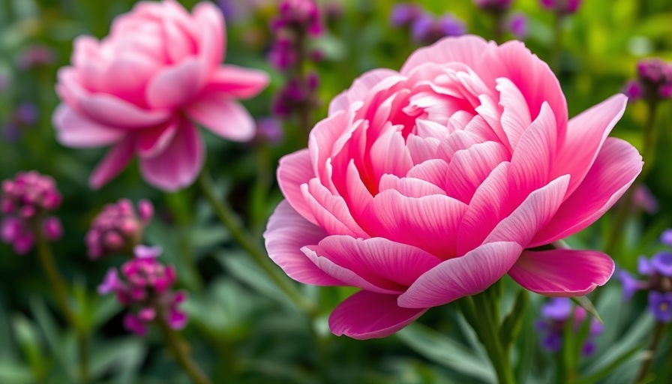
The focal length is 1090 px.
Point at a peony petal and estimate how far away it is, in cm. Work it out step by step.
Pixel: (462, 276)
Opposite edges: (399, 304), (522, 247)
Apparent size = sqrt((522 - 399)**2 + (304 - 247)**2) = 136 px
True size ~ 5.0 cm
Distance = focal length * true size / apparent size = 1090 * 5.0 / 136 = 40.1 cm
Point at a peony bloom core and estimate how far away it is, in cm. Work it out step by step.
Pixel: (448, 186)
Opposite edges: (268, 243), (622, 114)
Apparent size = sqrt((622 - 268)**2 + (243 - 114)**2) = 377 px
True size ~ 14.6 cm
Distance = focal length * true size / apparent size = 1090 * 14.6 / 377 = 42.2 cm
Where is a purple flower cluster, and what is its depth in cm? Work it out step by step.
Pixel: (146, 291)
Opposite edges: (125, 262), (173, 328)
Apparent size = sqrt((173 - 125)**2 + (328 - 262)**2) = 82 px
True size ~ 4.1 cm
Distance = focal length * true size / apparent size = 1090 * 4.1 / 82 = 54.5 cm
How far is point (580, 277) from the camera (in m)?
0.42
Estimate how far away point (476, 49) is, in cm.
46.1
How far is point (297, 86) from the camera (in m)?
0.67
